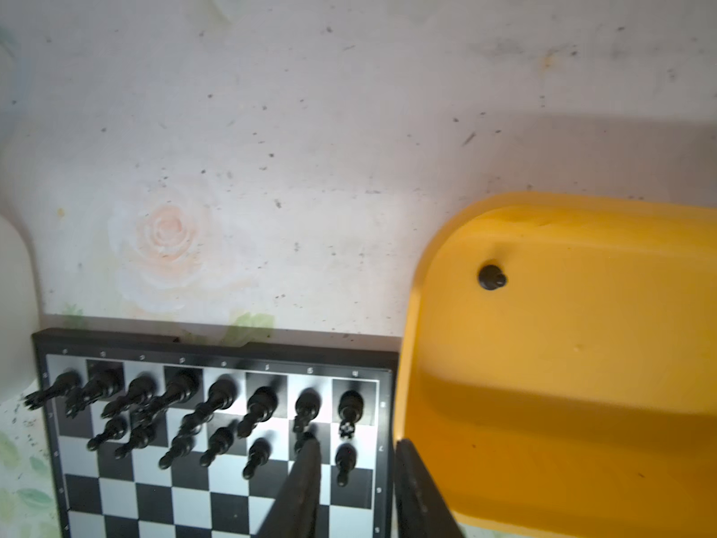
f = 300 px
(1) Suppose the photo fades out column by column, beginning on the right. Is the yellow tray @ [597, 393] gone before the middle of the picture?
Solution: yes
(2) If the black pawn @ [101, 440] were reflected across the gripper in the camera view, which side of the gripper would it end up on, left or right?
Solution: right
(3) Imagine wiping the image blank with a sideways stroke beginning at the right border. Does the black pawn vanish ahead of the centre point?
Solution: no
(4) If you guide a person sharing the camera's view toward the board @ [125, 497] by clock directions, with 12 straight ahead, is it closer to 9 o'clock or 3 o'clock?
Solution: 9 o'clock
